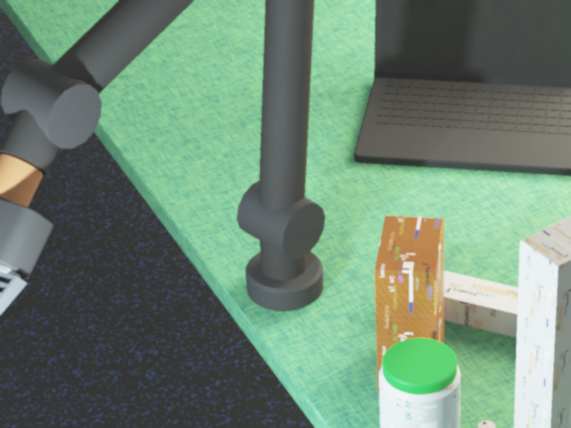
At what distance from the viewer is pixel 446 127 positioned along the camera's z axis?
2.486 metres

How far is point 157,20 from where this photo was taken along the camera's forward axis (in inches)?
74.85

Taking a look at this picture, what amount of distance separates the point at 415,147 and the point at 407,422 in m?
0.599

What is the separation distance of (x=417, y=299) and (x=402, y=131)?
53.8 cm

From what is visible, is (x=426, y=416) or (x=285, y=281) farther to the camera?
(x=285, y=281)

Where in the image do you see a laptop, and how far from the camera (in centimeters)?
(470, 86), 256.7 centimeters

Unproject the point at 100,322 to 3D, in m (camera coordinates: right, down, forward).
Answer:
(-0.330, 0.193, 3.282)

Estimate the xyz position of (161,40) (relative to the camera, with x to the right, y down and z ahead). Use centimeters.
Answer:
(-18.5, -25.8, 273.6)

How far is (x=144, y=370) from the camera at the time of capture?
3169 millimetres

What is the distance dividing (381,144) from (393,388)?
23.58 inches

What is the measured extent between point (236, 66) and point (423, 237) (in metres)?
0.730

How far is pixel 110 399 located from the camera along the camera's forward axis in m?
3.113

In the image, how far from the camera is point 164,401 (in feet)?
10.174

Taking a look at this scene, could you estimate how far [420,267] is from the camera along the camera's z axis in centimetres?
196.9

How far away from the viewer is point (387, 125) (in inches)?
98.34

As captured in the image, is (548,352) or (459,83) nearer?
(548,352)

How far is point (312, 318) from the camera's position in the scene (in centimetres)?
218.7

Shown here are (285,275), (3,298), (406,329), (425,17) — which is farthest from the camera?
(425,17)
